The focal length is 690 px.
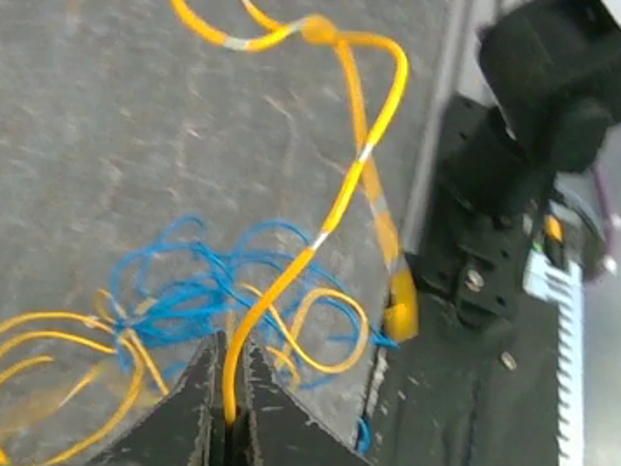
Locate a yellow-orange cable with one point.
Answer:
(274, 288)

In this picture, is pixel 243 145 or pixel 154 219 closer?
pixel 154 219

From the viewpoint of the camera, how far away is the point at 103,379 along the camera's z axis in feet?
1.067

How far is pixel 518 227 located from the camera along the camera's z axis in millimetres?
480

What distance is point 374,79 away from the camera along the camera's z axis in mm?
549

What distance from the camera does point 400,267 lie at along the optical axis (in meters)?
0.438

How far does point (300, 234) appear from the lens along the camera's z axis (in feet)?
1.397

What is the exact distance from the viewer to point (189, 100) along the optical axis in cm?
46.5

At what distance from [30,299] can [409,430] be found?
210 mm

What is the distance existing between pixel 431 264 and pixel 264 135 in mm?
141

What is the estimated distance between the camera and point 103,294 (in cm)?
35.4

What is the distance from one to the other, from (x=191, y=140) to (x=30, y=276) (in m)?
0.145

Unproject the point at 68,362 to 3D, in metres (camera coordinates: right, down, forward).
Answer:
(-0.119, 0.063, 0.324)

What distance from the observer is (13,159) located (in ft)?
1.262

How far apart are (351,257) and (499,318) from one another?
0.323 feet

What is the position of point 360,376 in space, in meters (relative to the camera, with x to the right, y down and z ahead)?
(0.027, 0.079, 0.379)

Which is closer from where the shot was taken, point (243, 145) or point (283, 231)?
point (283, 231)

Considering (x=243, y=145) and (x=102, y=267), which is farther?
(x=243, y=145)
